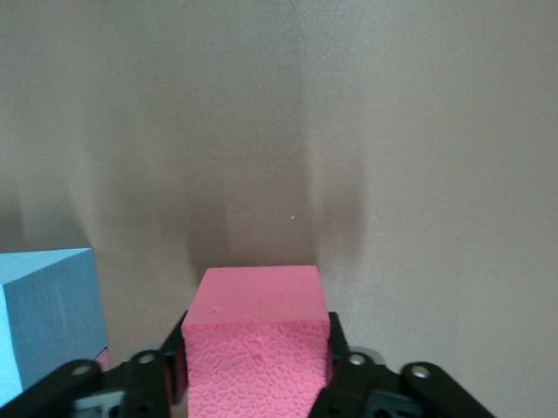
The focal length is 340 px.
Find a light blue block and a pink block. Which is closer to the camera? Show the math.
Light blue block: at (51, 311), depth ~ 15.3 cm
Pink block: at (256, 324), depth ~ 13.1 cm
Depths: 13.1 < 15.3
Closer to the camera: pink block
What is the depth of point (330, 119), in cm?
17.5
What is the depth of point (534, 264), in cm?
18.2
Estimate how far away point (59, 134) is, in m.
0.18
